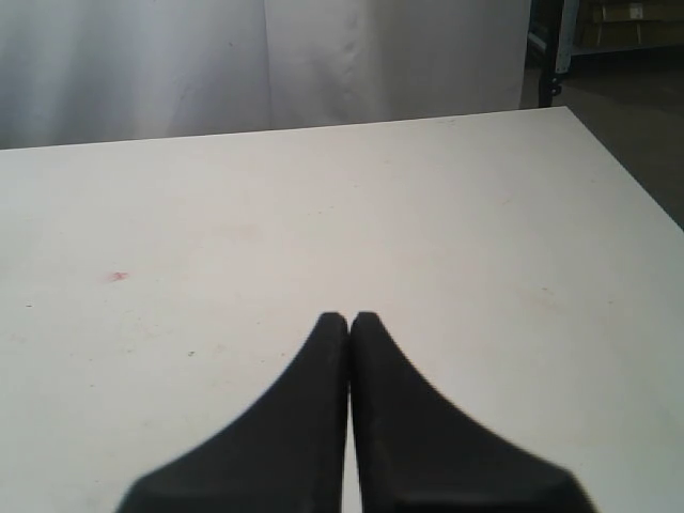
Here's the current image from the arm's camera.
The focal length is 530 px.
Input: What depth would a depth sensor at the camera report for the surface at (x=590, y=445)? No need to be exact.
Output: 29 cm
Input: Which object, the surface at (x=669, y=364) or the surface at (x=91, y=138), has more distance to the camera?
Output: the surface at (x=91, y=138)
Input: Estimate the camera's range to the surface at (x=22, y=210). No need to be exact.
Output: 55 cm
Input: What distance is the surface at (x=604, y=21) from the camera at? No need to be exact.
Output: 243 cm
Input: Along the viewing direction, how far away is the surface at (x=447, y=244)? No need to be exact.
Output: 45 cm
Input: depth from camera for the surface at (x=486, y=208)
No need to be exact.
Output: 48 cm
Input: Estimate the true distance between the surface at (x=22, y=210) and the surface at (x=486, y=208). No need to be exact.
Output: 47 cm
